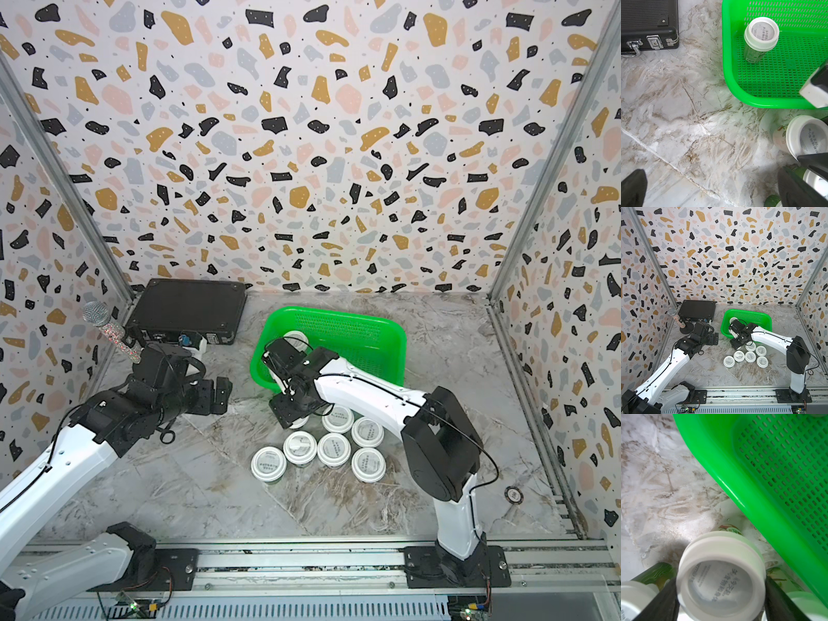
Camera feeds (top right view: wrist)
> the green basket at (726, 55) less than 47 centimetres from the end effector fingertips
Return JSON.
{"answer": true}
